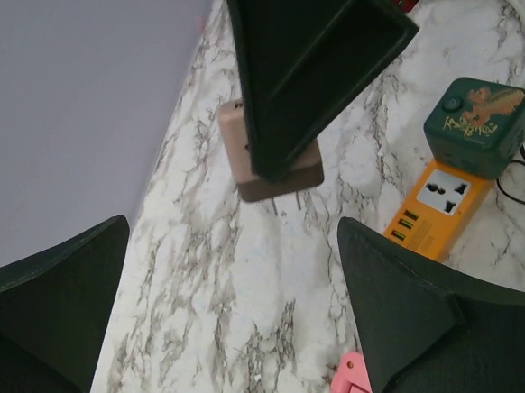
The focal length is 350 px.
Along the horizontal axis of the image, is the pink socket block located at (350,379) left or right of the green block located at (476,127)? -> Left
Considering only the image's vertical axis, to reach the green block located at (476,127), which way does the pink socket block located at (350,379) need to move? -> Up
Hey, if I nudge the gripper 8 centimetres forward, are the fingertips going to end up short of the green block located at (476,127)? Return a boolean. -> True
